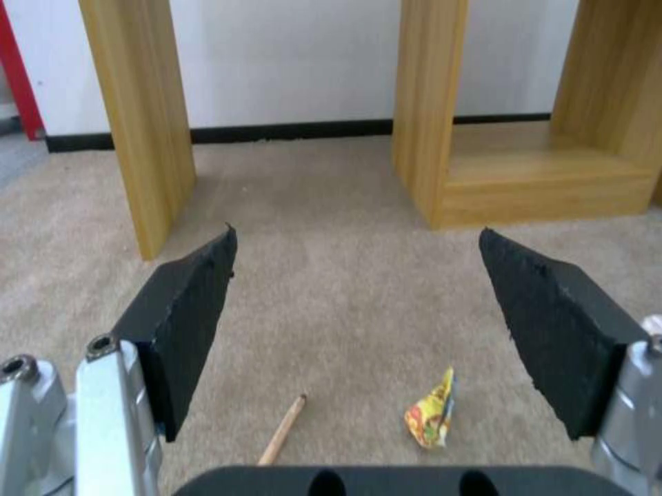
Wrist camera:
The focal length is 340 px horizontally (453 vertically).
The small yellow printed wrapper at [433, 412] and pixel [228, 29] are 114.1 centimeters apart.
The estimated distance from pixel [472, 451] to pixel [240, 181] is 84.0 centimeters.
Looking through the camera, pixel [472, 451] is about 43.7 centimeters away.
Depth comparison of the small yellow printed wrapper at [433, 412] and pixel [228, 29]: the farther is pixel [228, 29].
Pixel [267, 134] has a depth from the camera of 129.7 centimeters.
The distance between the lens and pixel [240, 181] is 103.7 centimeters.
